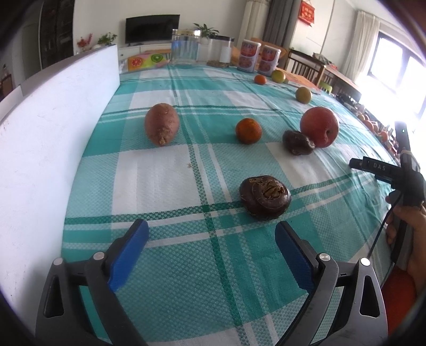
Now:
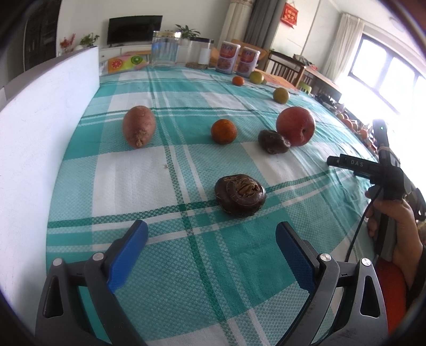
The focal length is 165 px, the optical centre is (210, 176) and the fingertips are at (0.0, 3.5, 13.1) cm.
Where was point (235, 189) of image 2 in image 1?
[260, 191]
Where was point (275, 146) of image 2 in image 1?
[300, 147]
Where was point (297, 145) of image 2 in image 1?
[321, 147]
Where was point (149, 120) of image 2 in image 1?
[172, 118]
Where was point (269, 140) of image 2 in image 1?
[294, 141]
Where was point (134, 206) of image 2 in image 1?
[156, 206]
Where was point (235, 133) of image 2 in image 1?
[260, 133]
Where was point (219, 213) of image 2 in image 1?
[243, 215]
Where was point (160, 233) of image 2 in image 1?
[182, 234]
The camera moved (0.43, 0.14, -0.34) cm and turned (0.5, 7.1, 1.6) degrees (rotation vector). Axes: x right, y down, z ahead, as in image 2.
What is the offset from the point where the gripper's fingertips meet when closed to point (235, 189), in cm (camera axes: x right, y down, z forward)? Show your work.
In image 1: (260, 191)
Lens distortion: small
With the camera's turn undone = (260, 191) rotated by (-0.5, -7.1, -1.6) degrees = (239, 191)
Disparity in x = 239 - 235 = 4 px, too small to triangulate
Estimated depth ≈ 13.5 cm
Right of the camera = (x - centre x) · depth / focal length = (235 - 210) · 13.5 / 165 = 2.0 cm
Down from the camera = (y - centre y) · depth / focal length = (189 - 176) · 13.5 / 165 = 1.1 cm
Offset = (right, down, depth) - fingertips = (2.0, 1.1, 13.5) - (0.0, 3.5, 13.1) = (2.0, -2.4, 0.4) cm
Would the fingertips close on that exact spot? no
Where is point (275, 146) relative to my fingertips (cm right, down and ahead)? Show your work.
In image 1: (300, 147)
Lens distortion: too large to triangulate
Estimated depth ≈ 19.9 cm
Right of the camera ≈ 8.4 cm
Down from the camera ≈ -3.9 cm
Offset = (right, down, depth) - fingertips = (8.4, -3.9, 19.9) - (0.0, 3.5, 13.1) = (8.4, -7.4, 6.8) cm
Would the fingertips close on that exact spot? no
